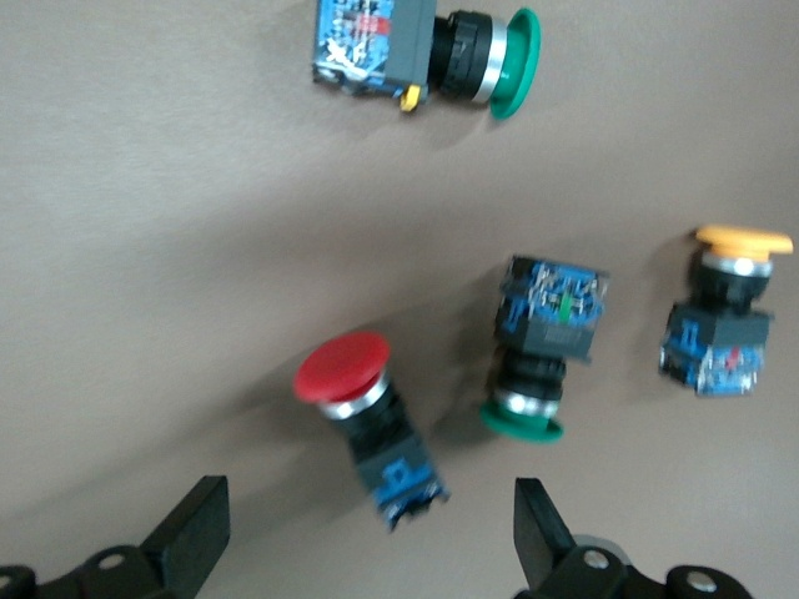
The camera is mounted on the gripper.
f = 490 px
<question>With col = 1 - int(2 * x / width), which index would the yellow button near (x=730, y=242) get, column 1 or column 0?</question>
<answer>Column 0.</answer>
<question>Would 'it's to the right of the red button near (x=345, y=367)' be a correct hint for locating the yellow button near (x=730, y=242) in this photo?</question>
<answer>Yes.</answer>
